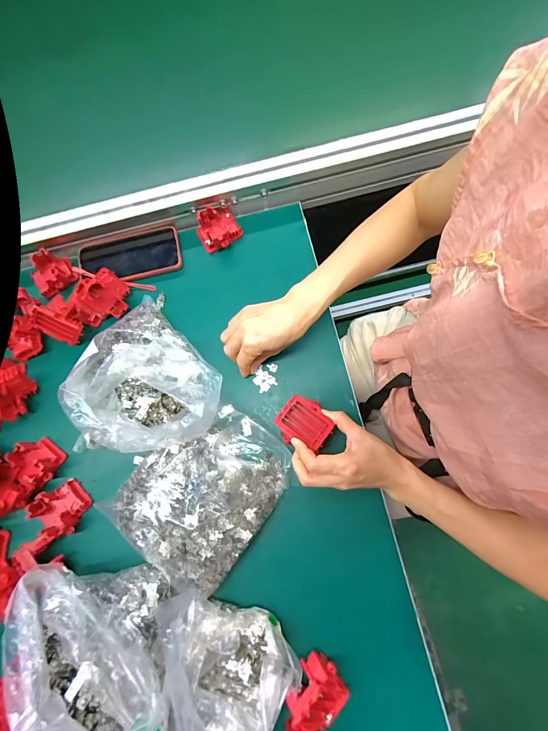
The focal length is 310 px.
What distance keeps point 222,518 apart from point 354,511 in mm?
171

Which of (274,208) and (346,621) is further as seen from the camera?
(274,208)

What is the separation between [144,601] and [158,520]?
0.09m

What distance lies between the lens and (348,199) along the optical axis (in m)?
0.55

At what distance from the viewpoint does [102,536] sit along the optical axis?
0.43 metres

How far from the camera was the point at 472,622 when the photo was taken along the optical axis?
0.99 m

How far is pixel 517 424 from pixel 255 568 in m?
0.34

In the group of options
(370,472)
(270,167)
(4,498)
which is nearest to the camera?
(370,472)

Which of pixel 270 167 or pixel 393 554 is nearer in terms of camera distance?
pixel 393 554

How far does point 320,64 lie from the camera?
3.329 ft

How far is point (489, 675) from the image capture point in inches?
37.70

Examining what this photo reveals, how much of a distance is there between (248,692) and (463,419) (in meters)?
0.39

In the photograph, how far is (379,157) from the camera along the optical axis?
47.5 centimetres

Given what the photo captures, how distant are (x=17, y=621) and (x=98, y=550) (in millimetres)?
130

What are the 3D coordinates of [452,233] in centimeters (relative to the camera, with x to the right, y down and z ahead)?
(17.1, -12.7, 30.0)

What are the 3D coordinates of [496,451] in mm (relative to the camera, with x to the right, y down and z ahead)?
(179, 69, 251)

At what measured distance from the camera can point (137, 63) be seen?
3.340 feet

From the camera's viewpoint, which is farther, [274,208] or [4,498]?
[274,208]

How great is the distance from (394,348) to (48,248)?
1.862ft

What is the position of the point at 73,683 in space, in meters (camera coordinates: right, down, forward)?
(-0.211, 0.334, 0.329)

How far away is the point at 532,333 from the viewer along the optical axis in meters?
0.20

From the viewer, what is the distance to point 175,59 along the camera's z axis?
1.01m

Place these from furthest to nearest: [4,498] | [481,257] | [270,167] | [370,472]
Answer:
[270,167] → [4,498] → [370,472] → [481,257]
